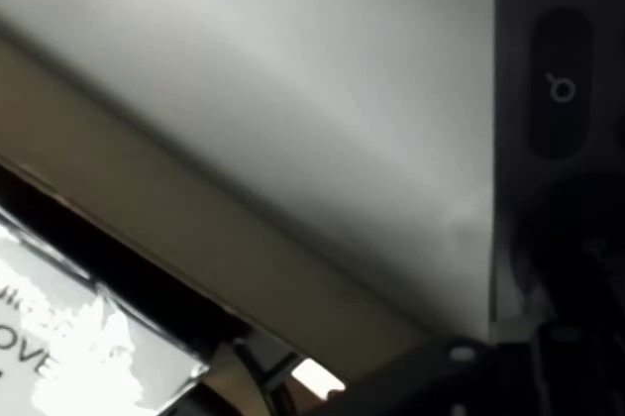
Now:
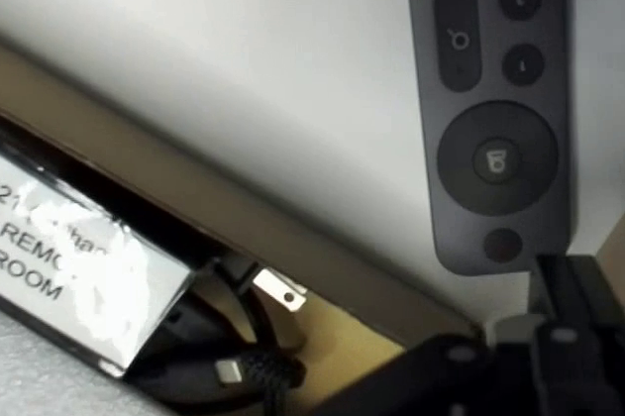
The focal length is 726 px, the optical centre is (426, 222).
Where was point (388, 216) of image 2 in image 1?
[471, 280]
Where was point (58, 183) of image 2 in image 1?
[3, 216]
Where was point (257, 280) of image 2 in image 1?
[295, 375]
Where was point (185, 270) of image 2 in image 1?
[191, 357]
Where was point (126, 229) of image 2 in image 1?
[108, 296]
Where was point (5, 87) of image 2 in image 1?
out of view
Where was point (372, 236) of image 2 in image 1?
[445, 304]
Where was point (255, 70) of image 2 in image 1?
[312, 66]
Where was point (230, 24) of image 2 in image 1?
out of view
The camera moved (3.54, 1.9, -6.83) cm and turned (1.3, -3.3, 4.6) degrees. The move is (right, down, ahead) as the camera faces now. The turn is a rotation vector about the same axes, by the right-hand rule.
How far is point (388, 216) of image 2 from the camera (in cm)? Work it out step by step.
In image 1: (471, 280)
Lens distortion: small
Corrected for the turn = (471, 280) rotated by (-1.3, 3.3, -4.6) degrees = (518, 291)
Parallax in x = 518 - 388 = 130 px
Pixels from centre = 518 - 426 = 92 px
Depth = (focal length * move right - pixels from centre * move ahead) / parallax = (726 * 3.54 - 92 * (-6.83)) / 130 = (2570.04 - (-628.36)) / 130 = 3198.4 / 130 = 24.6 cm
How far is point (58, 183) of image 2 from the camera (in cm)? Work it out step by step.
In image 1: (3, 216)
Lens distortion: small
Corrected for the turn = (3, 216) rotated by (-1.3, 3.3, -4.6) degrees = (58, 264)
Parallax in y = 264 - 183 = 81 px
Pixels from centre = 264 - 222 = 42 px
Depth = (focal length * move down - pixels from centre * move ahead) / parallax = (726 * 1.9 - 42 * (-6.83)) / 81 = (1379.4 - (-286.86)) / 81 = 1666.26 / 81 = 20.6 cm
